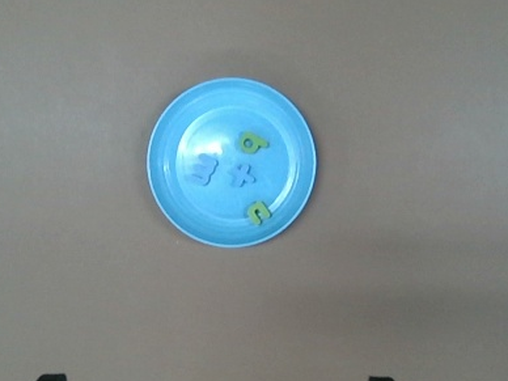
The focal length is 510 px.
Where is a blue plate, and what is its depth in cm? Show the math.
Location: (219, 115)
Edges: (232, 77), (232, 248)
Size in pixels = 248 - 77 = 171 px
Real size ≈ 20.0 cm
Distance from the camera = focal length * real size / size in pixels = 510 * 20.0 / 171 = 59.6 cm
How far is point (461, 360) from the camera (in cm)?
64.3
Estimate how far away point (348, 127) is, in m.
0.62
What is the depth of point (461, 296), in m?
0.64
